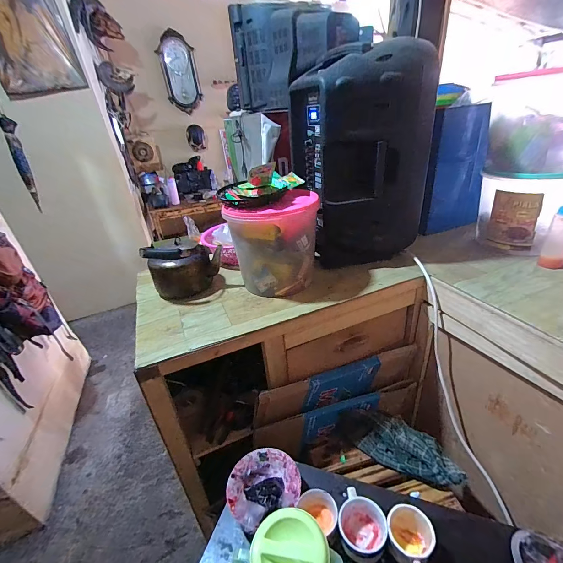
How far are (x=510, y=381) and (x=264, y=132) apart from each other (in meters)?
1.180

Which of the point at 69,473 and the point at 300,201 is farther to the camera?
the point at 69,473

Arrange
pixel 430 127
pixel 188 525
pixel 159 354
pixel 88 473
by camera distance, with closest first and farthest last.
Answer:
1. pixel 159 354
2. pixel 430 127
3. pixel 188 525
4. pixel 88 473

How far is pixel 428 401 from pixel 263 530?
0.771 m

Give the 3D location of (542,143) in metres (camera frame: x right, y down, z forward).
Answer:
(0.675, -0.356, 0.778)

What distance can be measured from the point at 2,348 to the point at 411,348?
1707 mm

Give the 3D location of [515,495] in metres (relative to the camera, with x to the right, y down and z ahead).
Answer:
(0.617, 0.564, 0.793)

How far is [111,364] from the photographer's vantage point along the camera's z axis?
228.7cm

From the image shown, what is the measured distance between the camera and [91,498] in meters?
1.471

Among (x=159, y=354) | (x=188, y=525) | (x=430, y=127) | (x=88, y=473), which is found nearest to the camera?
(x=159, y=354)

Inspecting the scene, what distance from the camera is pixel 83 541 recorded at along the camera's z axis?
4.306 ft

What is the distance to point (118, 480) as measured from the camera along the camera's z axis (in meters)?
1.523

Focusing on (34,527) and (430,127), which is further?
(34,527)

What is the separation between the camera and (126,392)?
206.5cm

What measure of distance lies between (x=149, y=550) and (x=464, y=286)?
1.575 metres

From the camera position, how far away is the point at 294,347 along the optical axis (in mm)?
778

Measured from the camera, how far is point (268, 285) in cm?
81.9

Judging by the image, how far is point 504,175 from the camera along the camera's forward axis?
0.873 m

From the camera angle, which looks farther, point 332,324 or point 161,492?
point 161,492

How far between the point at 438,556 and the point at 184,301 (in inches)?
30.86

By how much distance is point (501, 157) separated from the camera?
866 millimetres

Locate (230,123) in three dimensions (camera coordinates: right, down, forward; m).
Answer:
(-0.274, -0.838, 1.595)

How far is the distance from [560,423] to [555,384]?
0.301 ft
